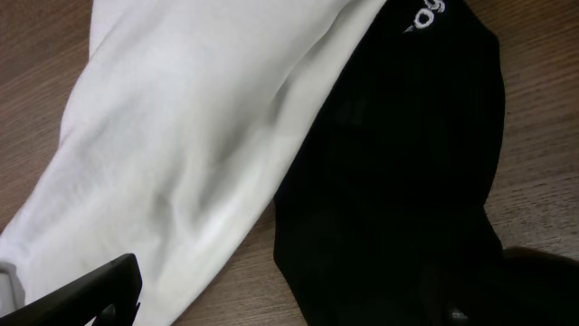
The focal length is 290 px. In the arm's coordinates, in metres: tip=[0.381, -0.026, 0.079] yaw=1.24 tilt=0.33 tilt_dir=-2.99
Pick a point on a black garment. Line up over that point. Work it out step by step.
Black garment: at (381, 196)
Where the gripper would land: (309, 202)
Gap right in the picture ≈ 0.041 m
Gap up in the picture ≈ 0.006 m
Picture right, in the arm's axes = (cos(yaw), sin(yaw)) = (cos(1.24), sin(1.24)) = (0.325, 0.946)
Picture up, in the arm's axes = (-sin(yaw), cos(yaw)) = (-0.946, 0.325)
Move = gap right × picture right + gap up × picture up = 0.041 × (0.325, 0.946) + 0.006 × (-0.946, 0.325) = (0.008, 0.041) m
Target = tip + move = (0.381, -0.026) + (0.008, 0.041) = (0.389, 0.015) m
Length of the move = √(0.008² + 0.041²) = 0.042 m
Already lined up (within 0.02 m)? 0.042 ≥ 0.02, so no
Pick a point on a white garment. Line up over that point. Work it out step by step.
White garment: at (212, 71)
Where the gripper would land: (309, 202)
Gap right in the picture ≈ -0.057 m
Gap up in the picture ≈ 0.076 m
Picture right, in the arm's axes = (cos(yaw), sin(yaw)) = (cos(1.24), sin(1.24)) = (0.325, 0.946)
Picture up, in the arm's axes = (-sin(yaw), cos(yaw)) = (-0.946, 0.325)
Move = gap right × picture right + gap up × picture up = -0.057 × (0.325, 0.946) + 0.076 × (-0.946, 0.325) = (-0.090, -0.029) m
Target = tip + move = (0.381, -0.026) + (-0.090, -0.029) = (0.291, -0.055) m
Length of the move = √((-0.090)² + (-0.029)²) = 0.095 m
Already lined up (within 0.02 m)? 0.095 ≥ 0.02, so no
